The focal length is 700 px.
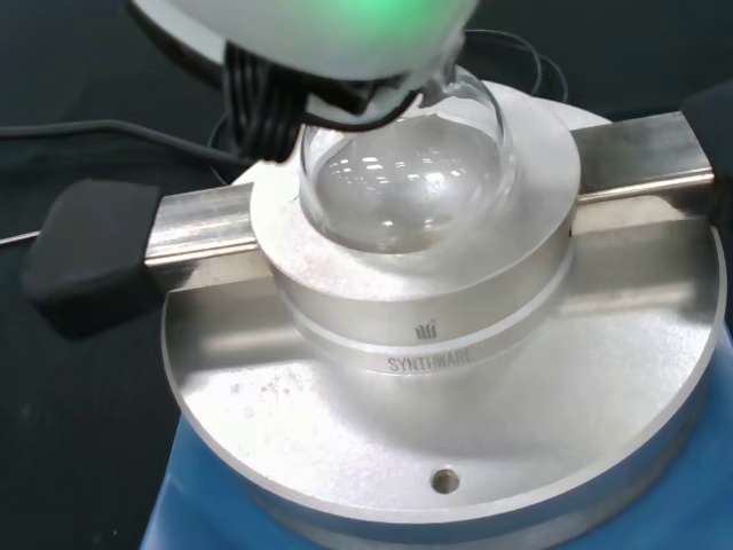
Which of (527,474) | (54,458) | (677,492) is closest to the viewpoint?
(527,474)

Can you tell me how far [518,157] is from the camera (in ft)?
0.535

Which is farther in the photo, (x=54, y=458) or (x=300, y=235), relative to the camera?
(x=54, y=458)

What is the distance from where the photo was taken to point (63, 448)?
0.280m

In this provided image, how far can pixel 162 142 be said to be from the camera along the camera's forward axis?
0.400 m

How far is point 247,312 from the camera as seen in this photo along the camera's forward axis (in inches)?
7.18

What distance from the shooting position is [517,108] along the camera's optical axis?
17.4cm

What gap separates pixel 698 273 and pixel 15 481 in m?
0.253

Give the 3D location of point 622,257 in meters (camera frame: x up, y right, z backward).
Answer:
(0.005, 0.062, -0.172)

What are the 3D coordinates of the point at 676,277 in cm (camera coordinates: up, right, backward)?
(0.0, 7.3, -16.7)

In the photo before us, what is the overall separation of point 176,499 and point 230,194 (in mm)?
82

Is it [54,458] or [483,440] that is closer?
[483,440]

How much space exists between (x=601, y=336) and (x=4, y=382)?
0.853 ft

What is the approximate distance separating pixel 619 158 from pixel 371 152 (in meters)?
0.058

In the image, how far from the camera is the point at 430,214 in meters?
0.155

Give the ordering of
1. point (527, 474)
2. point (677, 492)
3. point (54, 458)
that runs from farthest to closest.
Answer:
point (54, 458) → point (677, 492) → point (527, 474)

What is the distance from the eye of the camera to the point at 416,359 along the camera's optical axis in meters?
0.158

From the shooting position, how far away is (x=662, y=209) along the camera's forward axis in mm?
161

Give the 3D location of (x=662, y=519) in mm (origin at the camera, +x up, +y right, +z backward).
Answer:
(-57, 68, -165)

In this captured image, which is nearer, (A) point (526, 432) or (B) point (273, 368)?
(A) point (526, 432)

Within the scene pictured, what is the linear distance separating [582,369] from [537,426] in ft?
0.058

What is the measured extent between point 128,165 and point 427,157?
284 millimetres

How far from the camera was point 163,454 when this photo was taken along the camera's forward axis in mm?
272
